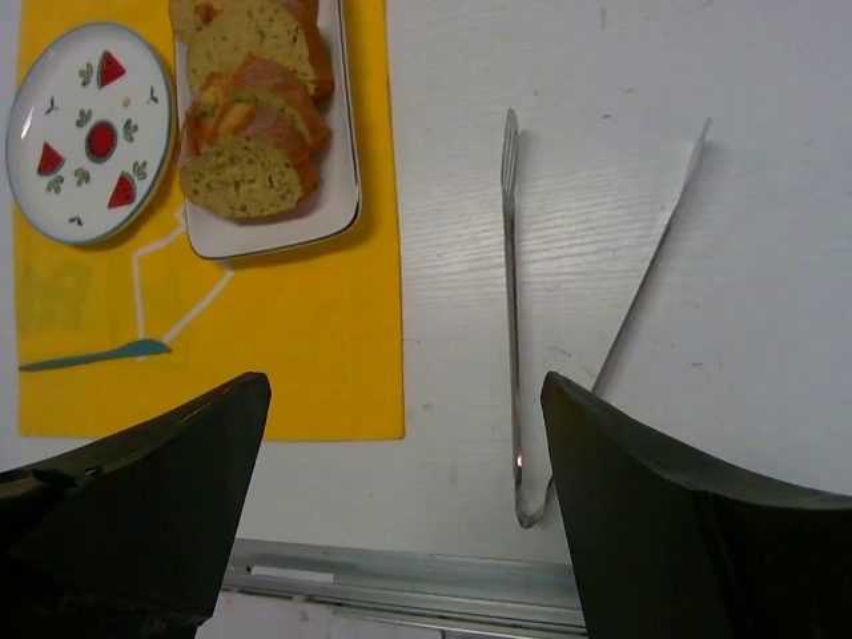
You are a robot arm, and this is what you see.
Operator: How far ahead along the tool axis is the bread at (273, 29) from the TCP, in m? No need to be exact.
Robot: 0.31 m
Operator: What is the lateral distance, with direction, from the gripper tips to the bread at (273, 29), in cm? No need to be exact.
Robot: 10 cm left
